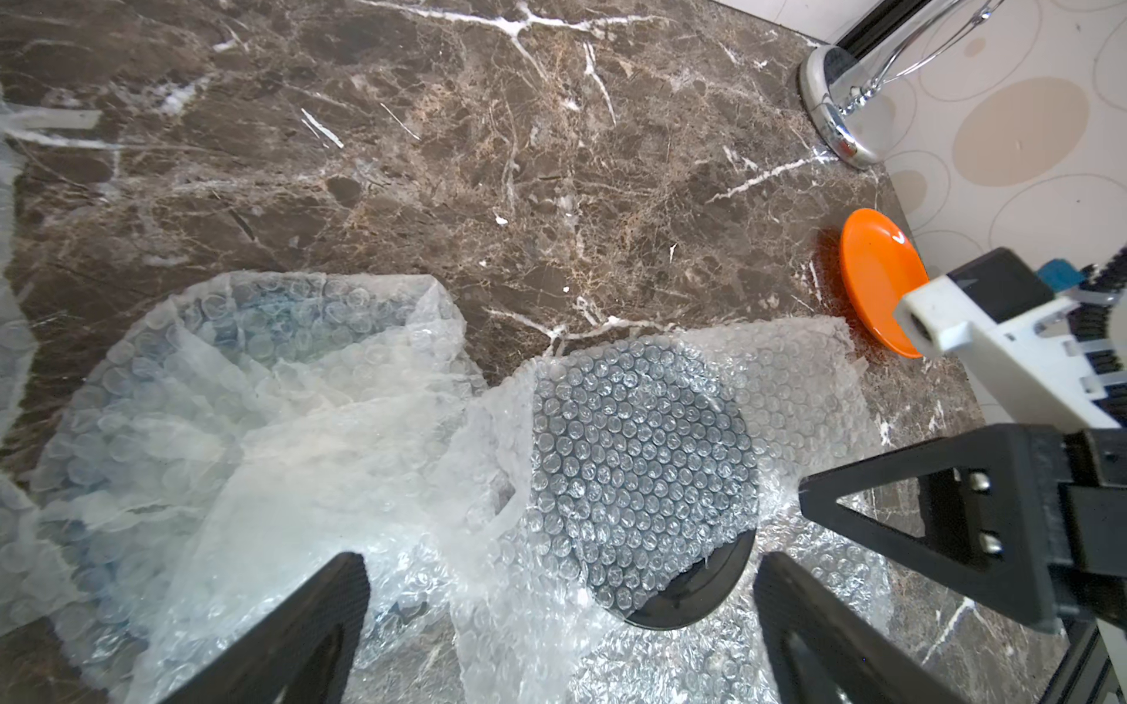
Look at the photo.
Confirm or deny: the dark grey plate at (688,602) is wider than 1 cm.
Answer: yes
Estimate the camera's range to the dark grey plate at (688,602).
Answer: around 0.213 m
